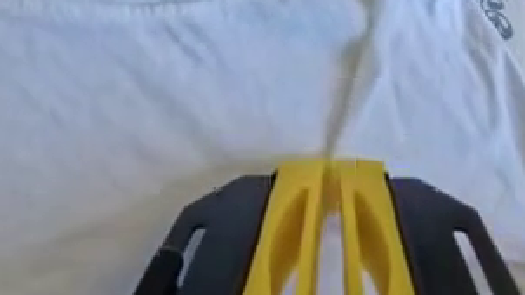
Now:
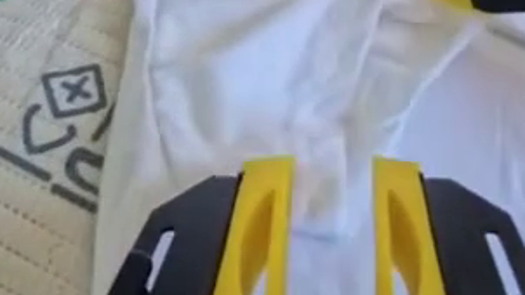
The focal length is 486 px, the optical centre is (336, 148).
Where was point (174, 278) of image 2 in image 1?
on the gripper
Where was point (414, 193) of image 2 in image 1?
moved
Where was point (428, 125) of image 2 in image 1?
out of view
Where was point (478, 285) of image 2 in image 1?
on the gripper
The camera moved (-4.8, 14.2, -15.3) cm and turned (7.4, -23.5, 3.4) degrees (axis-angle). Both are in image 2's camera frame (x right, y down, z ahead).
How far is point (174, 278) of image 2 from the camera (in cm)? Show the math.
Same point in image 1: it moves with the camera, so can't triangulate
Depth ≈ 8.5 cm
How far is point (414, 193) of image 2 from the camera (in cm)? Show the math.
Same point in image 1: it moved, so can't triangulate
Depth ≈ 10.8 cm
